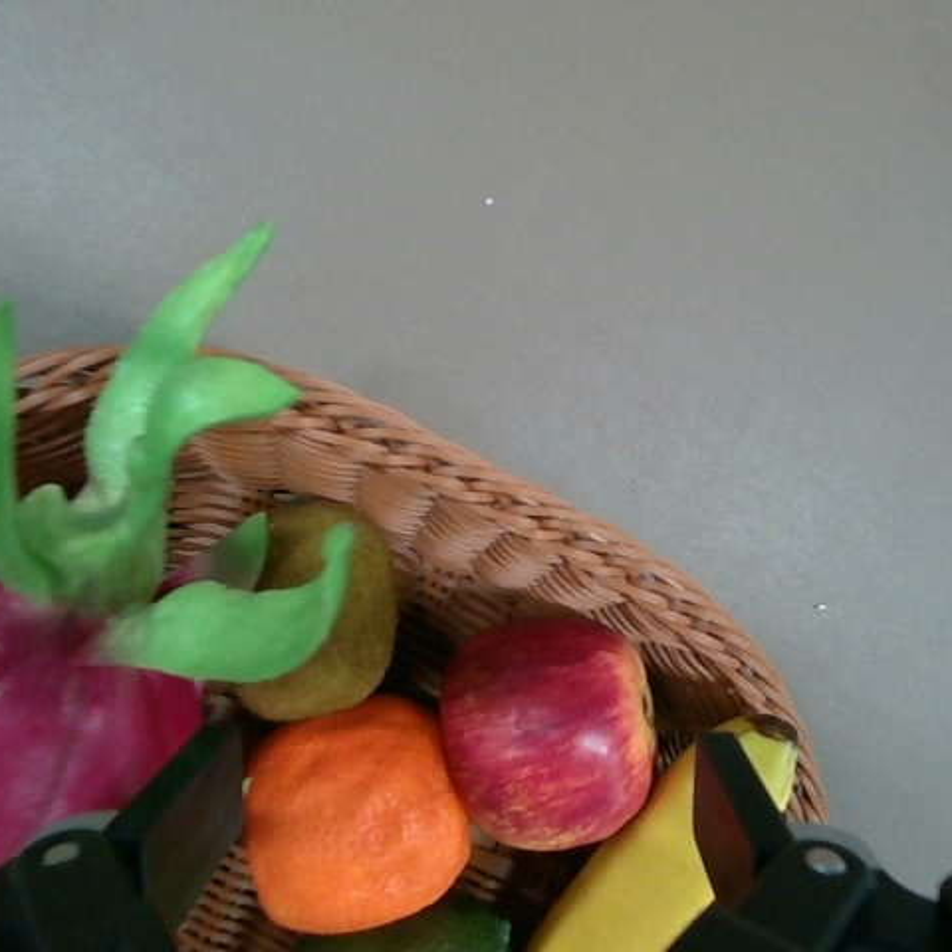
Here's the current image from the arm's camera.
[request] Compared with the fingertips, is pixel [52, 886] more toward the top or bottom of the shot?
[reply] Bottom
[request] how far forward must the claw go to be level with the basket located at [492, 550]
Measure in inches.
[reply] 3.5 in
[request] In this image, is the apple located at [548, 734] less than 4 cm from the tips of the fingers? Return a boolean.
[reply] False
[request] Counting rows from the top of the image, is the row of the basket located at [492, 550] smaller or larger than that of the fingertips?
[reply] Smaller
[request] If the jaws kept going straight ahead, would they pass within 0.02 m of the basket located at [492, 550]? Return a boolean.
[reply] False
